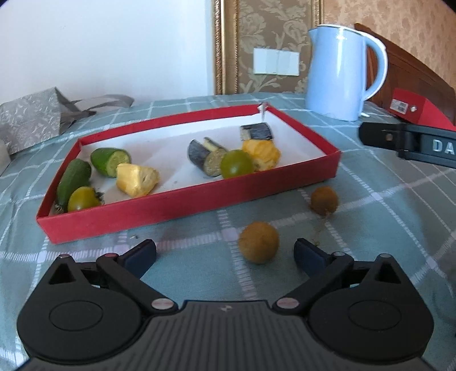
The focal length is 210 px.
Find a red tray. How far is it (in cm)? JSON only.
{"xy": [185, 192], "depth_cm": 16.3}
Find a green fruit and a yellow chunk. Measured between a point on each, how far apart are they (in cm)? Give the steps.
Green fruit: pixel (236, 163), depth ≈ 20.2 cm
Yellow chunk: pixel (136, 181), depth ≈ 18.6 cm
Difference across the image ≈ 9.4 cm
Depth difference = 20.2 - 18.6 = 1.6 cm
Straight-line distance = sqrt(difference across the image^2 + depth difference^2) = sqrt(9.4^2 + 1.6^2) = 9.5 cm
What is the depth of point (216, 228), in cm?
17.7
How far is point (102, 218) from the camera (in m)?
0.150
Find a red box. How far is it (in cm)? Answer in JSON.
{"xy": [167, 205], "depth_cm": 16.6}
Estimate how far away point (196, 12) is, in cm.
52.9
